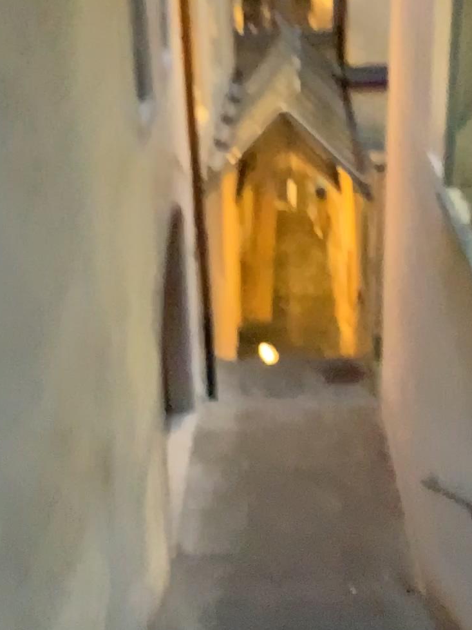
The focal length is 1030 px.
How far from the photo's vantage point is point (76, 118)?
399cm

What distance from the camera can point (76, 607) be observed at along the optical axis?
3734mm

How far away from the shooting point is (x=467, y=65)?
4559 mm

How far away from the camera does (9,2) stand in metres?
2.95

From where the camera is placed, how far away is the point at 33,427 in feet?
10.1

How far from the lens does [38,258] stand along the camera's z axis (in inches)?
125
